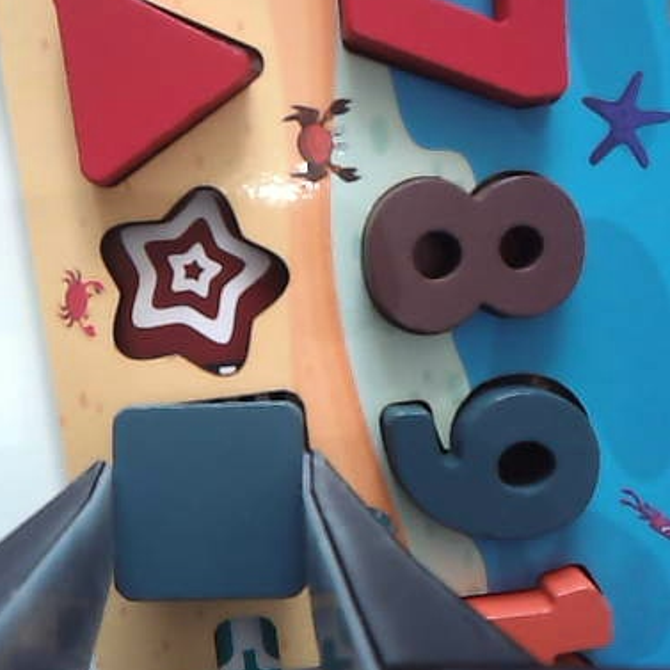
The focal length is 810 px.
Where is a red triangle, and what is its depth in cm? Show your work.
Position in the image: (148, 73)
Endpoints: (88, 178), (163, 9)
Span in the image = √((163 - 88)² + (178 - 9)²) = 185 px
Real span ≈ 3.1 cm
Distance from the camera = focal length × real span / span in the image = 810 × 3.1 / 185 = 13.6 cm
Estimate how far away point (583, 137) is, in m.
0.146
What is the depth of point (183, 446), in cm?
13.2
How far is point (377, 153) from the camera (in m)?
0.146
